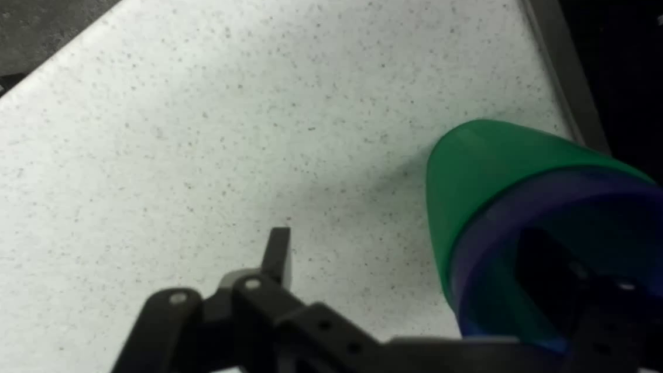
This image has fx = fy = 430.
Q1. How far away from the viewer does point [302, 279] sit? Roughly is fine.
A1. About 25 centimeters.

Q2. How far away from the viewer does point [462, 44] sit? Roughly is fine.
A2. About 19 centimeters.

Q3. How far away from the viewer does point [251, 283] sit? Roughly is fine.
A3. About 12 centimeters.

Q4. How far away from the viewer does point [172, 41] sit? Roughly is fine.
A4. About 18 centimeters.

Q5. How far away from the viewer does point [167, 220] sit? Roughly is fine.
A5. About 22 centimeters.

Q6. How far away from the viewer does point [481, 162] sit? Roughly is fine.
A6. About 16 centimeters.

